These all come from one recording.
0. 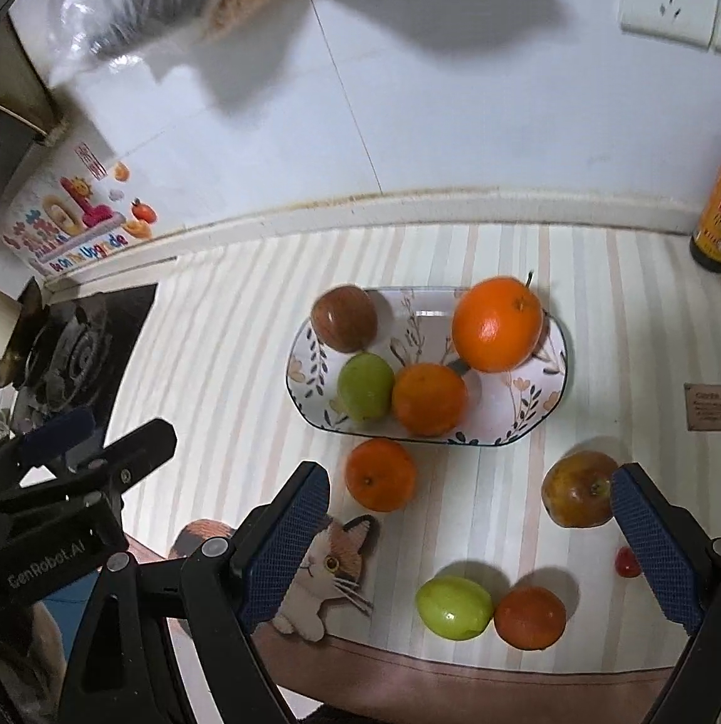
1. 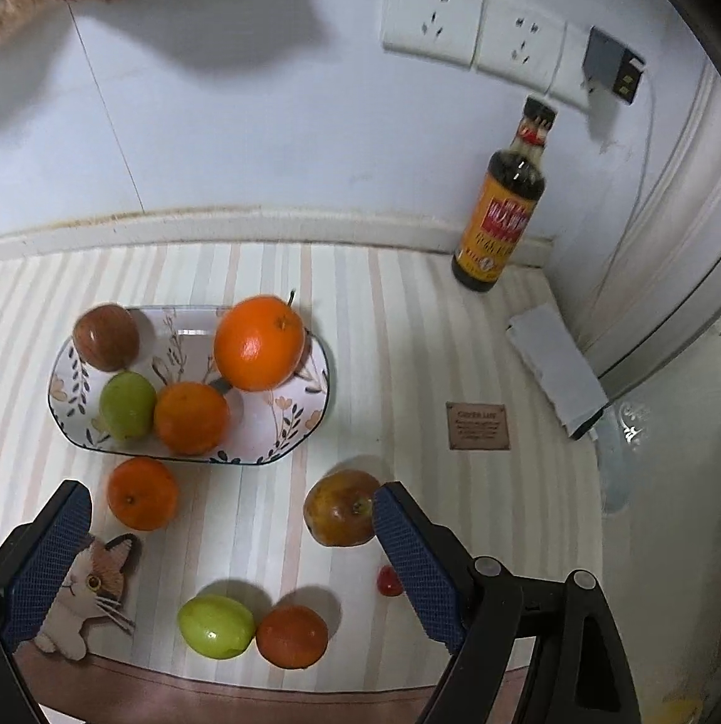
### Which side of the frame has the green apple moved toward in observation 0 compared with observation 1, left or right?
right

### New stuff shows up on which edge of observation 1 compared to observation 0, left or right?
right

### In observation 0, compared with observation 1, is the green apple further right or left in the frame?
right

